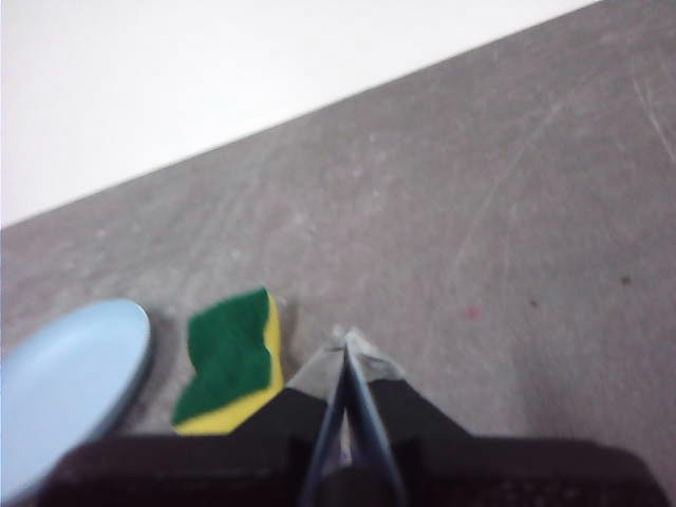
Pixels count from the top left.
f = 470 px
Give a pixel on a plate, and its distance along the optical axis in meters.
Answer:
column 70, row 385, 0.41 m
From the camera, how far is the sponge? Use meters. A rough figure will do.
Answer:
0.31 m
